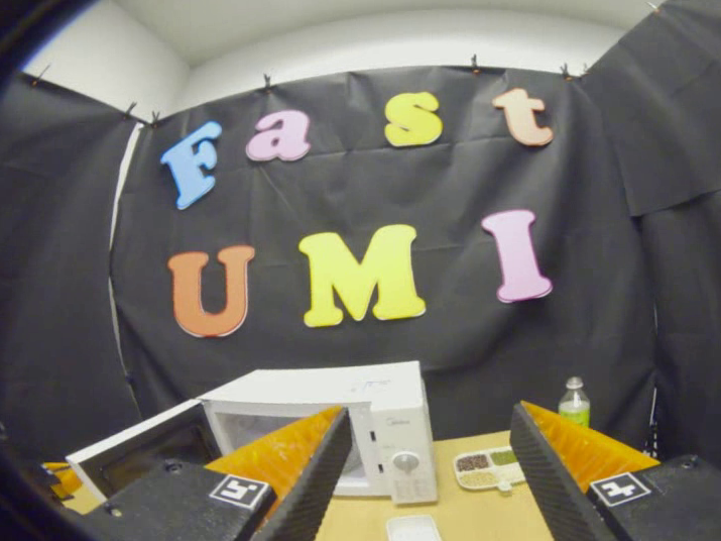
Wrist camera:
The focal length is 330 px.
The depth at the spot at pixel (x=580, y=321) is 79.6 centimetres.
The spot at pixel (x=479, y=106) lies at roughly 94.9 centimetres from the camera.
The spot at pixel (x=256, y=499) and the spot at pixel (x=412, y=390) sit about 47.8 centimetres from each other.
The camera is separated from the spot at pixel (x=412, y=390) by 49.9 centimetres.
Comparing the spot at pixel (x=256, y=499) with the spot at pixel (x=564, y=307), the object at greater depth is the spot at pixel (x=564, y=307).
The spot at pixel (x=664, y=363) sits 63.5 centimetres from the camera.
The camera sees the spot at pixel (x=244, y=249) at a depth of 96.4 centimetres.
